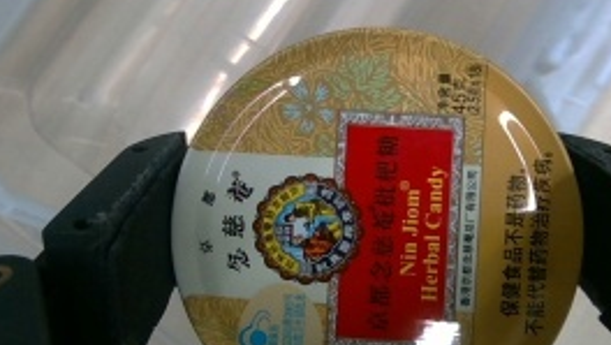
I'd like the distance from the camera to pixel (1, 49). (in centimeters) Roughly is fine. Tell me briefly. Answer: The distance between the lens and pixel (1, 49) is 25 cm.
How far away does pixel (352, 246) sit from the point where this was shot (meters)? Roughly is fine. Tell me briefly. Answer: From where the picture was taken, pixel (352, 246) is about 0.08 m away.
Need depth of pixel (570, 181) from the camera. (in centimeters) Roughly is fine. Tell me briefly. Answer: The z-distance from the camera to pixel (570, 181) is 8 cm.
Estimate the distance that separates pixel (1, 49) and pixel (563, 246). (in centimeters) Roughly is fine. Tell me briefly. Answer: Straight-line distance, pixel (1, 49) to pixel (563, 246): 27 cm.
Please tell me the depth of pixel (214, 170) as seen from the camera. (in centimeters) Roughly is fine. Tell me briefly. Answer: The distance from the camera to pixel (214, 170) is 8 cm.
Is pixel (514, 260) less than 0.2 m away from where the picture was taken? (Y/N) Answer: Y
